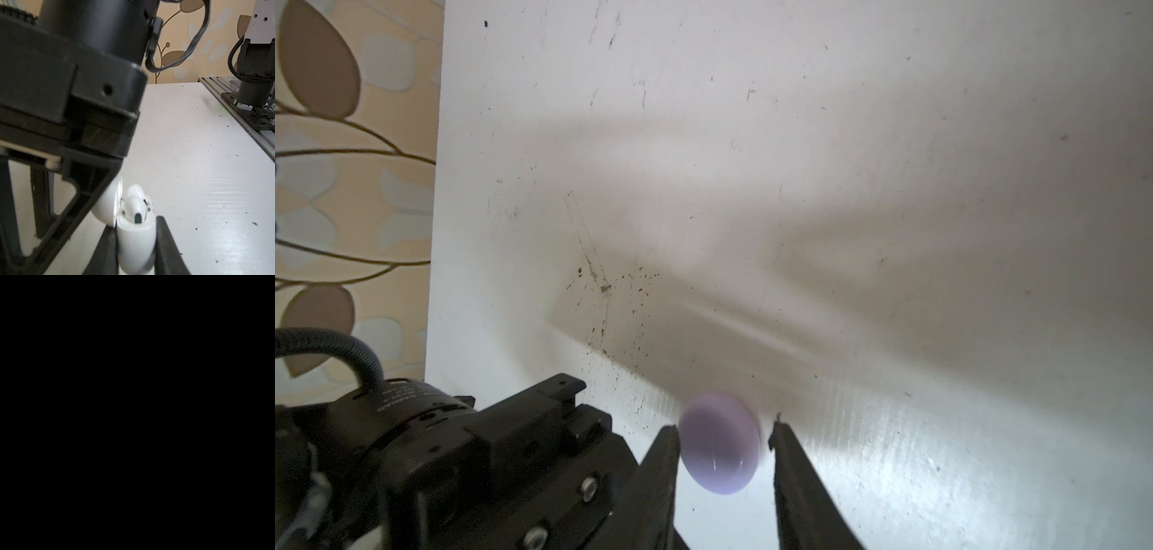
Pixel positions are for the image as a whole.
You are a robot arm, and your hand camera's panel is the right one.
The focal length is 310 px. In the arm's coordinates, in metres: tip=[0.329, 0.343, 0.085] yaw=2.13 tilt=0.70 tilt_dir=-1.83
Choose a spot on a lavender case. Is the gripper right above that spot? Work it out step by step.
Lavender case: pixel (719, 442)
Where the gripper would land: (794, 374)
Offset right in the image ≈ -0.034 m
Offset up in the image ≈ -0.034 m
Image right, in the arm's axes = (cos(yaw), sin(yaw)) = (cos(2.13), sin(2.13)) = (-0.531, 0.848)
Image up, in the arm's axes = (-sin(yaw), cos(yaw)) = (-0.848, -0.531)
Move = offset right × image right + offset up × image up = -0.034 × (-0.531, 0.848) + (-0.034) × (-0.848, -0.531) = (0.047, -0.011) m
Target = tip + move = (0.329, 0.343) + (0.047, -0.011) = (0.376, 0.332) m
Distance to move = √(0.047² + (-0.011)²) = 0.048 m
Lined up (within 0.02 m)? 0.048 ≥ 0.02, so no
